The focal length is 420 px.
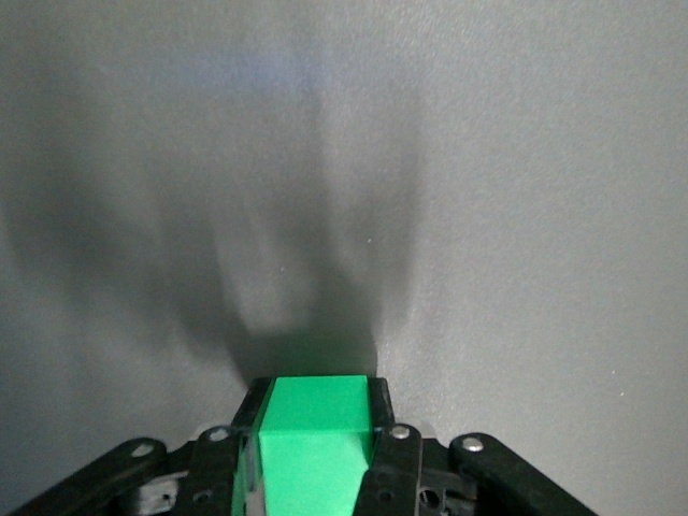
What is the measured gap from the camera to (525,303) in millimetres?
158

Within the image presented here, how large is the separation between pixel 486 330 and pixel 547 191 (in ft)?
0.183

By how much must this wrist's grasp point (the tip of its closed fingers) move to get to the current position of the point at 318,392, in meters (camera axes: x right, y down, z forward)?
(0.000, -0.017, -0.021)

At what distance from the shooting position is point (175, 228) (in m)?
0.142

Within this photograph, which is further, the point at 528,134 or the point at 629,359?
the point at 629,359

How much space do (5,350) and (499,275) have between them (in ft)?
0.603

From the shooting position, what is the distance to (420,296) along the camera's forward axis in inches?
6.10

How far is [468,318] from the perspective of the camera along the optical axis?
0.159 m

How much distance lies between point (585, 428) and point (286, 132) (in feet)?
0.563

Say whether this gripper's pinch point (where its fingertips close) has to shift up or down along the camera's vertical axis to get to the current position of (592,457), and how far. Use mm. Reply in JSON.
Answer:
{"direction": "down", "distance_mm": 23}

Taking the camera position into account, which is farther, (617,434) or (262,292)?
(617,434)

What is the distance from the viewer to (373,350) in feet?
0.526

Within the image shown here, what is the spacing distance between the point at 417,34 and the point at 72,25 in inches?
4.07

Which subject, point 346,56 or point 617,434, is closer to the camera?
point 346,56

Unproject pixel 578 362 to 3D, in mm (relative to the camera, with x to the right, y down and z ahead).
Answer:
(94, 41, 167)

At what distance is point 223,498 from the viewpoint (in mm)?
85

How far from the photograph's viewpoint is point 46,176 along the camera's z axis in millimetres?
134

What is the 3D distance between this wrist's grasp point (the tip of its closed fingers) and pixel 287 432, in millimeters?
44

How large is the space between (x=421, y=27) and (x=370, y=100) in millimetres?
27

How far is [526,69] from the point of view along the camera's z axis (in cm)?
13.4

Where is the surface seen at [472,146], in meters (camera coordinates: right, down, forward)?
(0.042, -0.039, 0.140)

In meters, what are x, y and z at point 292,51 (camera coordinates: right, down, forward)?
(-0.017, -0.065, 0.128)

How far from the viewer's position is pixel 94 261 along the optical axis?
144 millimetres

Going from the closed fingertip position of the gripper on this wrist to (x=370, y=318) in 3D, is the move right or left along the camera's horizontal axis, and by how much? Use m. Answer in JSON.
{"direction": "right", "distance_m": 0.019}
